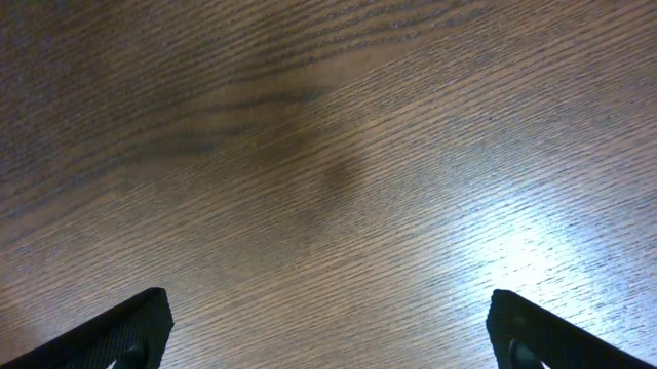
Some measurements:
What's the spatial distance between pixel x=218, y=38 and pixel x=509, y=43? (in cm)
12.2 cm

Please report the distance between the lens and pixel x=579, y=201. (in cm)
14.8 cm

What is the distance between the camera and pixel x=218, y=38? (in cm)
14.0 cm

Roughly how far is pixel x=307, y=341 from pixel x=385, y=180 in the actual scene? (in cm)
9.0 cm

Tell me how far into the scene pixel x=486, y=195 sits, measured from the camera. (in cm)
14.9 cm

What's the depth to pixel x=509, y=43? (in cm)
13.7 cm

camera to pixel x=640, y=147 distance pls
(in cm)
14.2 cm

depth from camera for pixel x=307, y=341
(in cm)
16.6 cm

